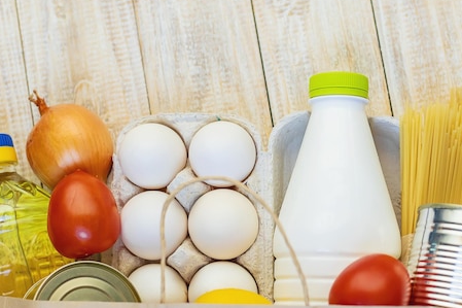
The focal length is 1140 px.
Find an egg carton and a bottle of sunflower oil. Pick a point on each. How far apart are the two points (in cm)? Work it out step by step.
Egg carton: at (256, 181), depth ≈ 78.8 cm
Bottle of sunflower oil: at (4, 224), depth ≈ 77.8 cm
Offset in the image plane ≈ 17.4 cm
Depth offset = 78.8 - 77.8 = 1.0 cm
Total distance = √(offset in the image plane² + depth offset²) = √(17.4² + 1.0²) = 17.4 cm
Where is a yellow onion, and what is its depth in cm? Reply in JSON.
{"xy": [68, 142], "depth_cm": 77.8}
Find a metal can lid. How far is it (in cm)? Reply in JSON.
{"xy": [86, 283], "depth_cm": 71.7}
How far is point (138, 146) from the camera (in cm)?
77.5
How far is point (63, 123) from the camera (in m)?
0.784
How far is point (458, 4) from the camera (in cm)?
84.2
